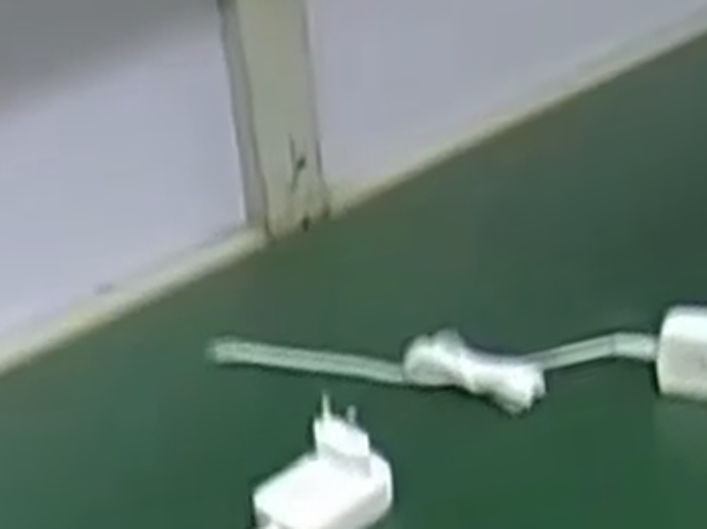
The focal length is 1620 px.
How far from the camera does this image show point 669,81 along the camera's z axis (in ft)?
5.328

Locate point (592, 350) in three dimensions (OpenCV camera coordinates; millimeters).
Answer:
(132, 47, 881)

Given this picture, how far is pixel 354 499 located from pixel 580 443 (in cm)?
13.4

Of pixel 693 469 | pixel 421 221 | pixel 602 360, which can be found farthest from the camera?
pixel 421 221

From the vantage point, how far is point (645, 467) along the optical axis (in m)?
0.803

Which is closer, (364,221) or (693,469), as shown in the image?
(693,469)

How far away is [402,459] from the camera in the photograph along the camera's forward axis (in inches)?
32.68

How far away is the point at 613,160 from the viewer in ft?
5.407

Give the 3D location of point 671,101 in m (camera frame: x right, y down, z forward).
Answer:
(0.319, -0.164, 1.611)

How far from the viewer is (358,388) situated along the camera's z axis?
0.902 metres

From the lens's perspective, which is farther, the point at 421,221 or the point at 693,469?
the point at 421,221

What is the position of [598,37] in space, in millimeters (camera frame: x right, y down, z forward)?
(279, -258, 1837)

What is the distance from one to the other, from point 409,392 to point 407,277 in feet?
0.518

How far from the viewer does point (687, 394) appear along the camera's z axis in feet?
2.788

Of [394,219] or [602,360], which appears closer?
[602,360]

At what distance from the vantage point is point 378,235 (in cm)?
103.7

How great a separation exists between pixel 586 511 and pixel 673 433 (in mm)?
93

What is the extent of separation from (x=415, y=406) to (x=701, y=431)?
0.157 meters

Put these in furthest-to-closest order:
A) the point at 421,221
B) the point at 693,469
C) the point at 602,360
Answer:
the point at 421,221
the point at 602,360
the point at 693,469

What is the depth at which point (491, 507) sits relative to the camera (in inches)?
30.89

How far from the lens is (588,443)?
0.832 metres

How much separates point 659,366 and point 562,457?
8.2cm

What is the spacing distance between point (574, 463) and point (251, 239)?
1.077 ft
